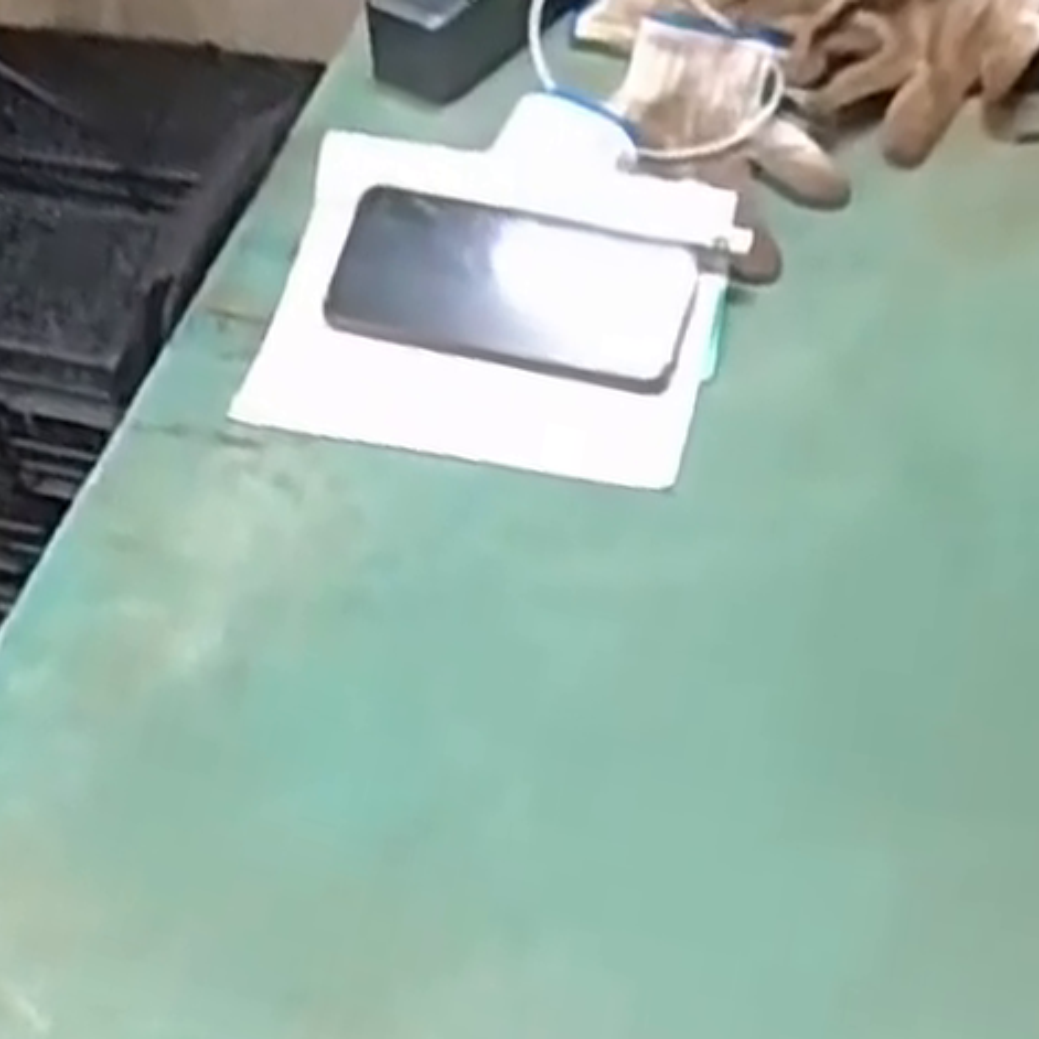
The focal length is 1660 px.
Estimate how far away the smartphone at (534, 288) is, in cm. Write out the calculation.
Edges: (339, 252), (685, 322)
True size across the view ≈ 16.3 cm
Size in pixels = √((685 − 339)² + (322 − 252)²) = 353 px
Distance = focal length × true size ÷ size in pixels = 1660 × 16.3 ÷ 353 = 76.7 cm
